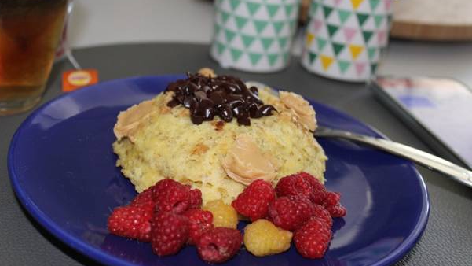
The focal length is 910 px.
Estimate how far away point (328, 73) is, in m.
0.64
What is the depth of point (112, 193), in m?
0.44
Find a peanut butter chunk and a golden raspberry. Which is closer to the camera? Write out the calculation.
Peanut butter chunk: pixel (247, 161), depth ~ 44.5 cm
Golden raspberry: pixel (266, 238), depth ~ 40.2 cm
Depths: 40.2 < 44.5
Closer: golden raspberry
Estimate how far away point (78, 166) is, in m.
0.46
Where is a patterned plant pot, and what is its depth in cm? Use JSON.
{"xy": [254, 25], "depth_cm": 62.5}
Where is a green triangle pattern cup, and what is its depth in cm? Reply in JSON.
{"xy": [345, 33], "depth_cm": 62.5}
